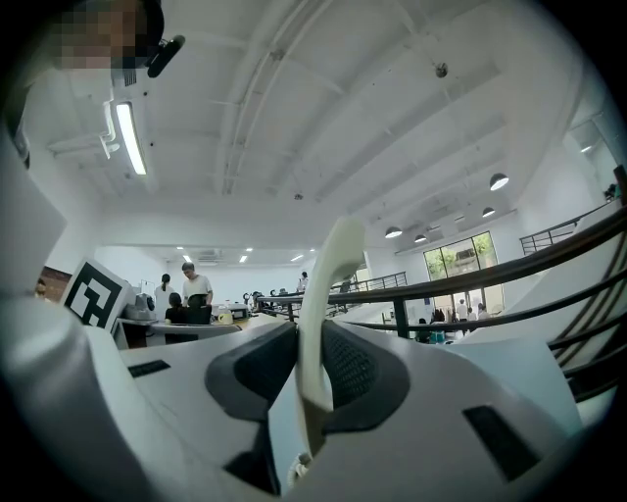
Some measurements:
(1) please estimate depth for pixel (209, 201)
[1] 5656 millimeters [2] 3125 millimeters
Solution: [2] 3125 millimeters
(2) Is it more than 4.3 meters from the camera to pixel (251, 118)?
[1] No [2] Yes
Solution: [1] No
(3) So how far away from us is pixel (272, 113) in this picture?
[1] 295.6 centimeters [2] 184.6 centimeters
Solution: [2] 184.6 centimeters
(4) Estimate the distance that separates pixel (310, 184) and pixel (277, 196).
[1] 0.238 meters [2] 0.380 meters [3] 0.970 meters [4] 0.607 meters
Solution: [3] 0.970 meters
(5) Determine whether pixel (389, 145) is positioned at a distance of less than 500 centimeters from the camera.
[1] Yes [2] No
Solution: [1] Yes
